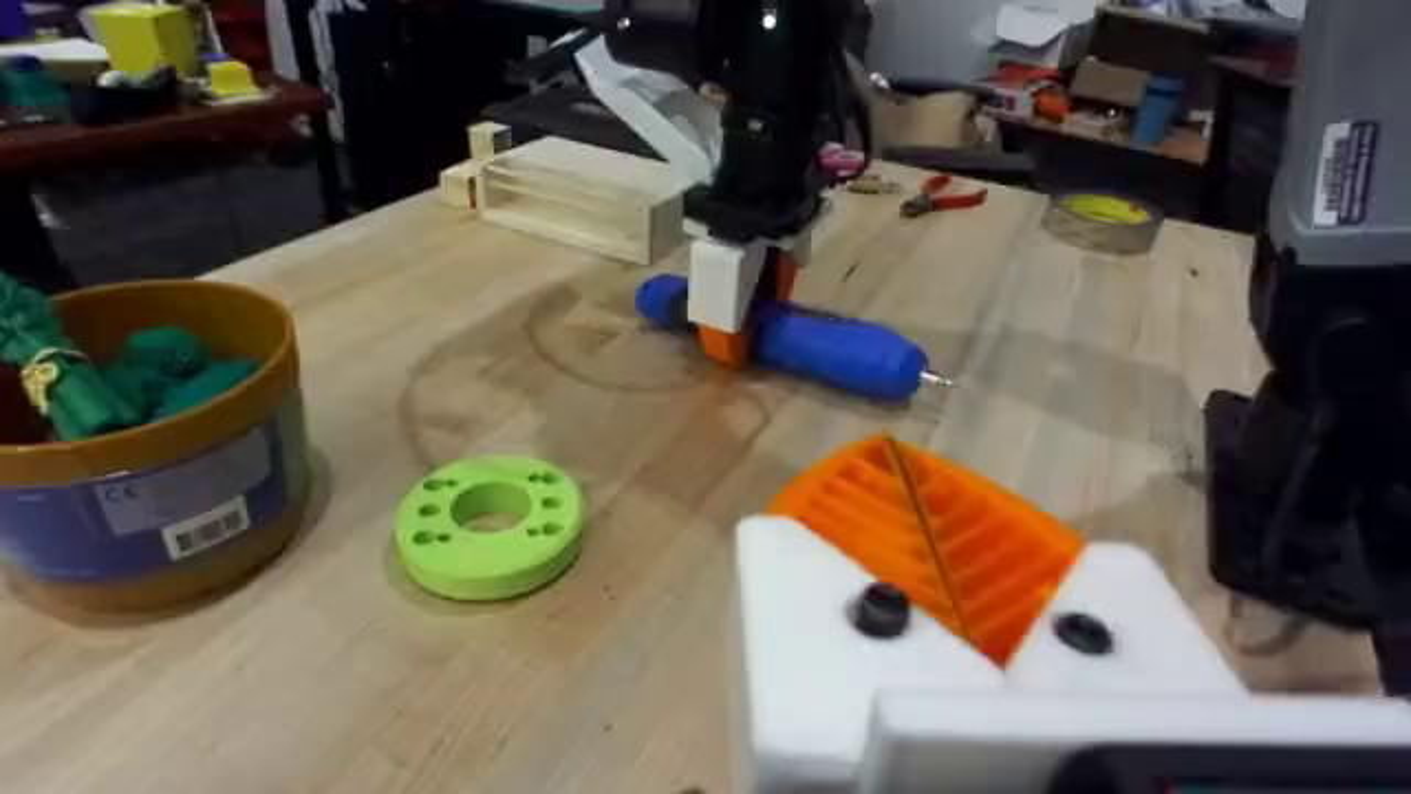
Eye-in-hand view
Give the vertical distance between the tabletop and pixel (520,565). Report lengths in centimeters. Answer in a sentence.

Measured up from the tabletop, pixel (520,565) is at 1.9 cm.

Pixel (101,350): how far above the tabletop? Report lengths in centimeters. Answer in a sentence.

Measured up from the tabletop, pixel (101,350) is at 7.1 cm.

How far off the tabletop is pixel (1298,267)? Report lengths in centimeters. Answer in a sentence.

Pixel (1298,267) is 15.6 cm above the tabletop.

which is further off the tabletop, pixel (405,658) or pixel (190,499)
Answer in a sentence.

The one that's higher is pixel (190,499).

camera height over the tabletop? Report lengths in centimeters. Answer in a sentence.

The lens's height over the tabletop is 28.1 cm.

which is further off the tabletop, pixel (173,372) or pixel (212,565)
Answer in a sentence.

The one that's higher is pixel (173,372).

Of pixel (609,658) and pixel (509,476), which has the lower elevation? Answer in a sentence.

Of pixel (609,658) and pixel (509,476), pixel (609,658) is lower.

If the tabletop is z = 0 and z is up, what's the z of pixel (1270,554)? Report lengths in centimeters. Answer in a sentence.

Pixel (1270,554) is 2.0 cm above the tabletop.

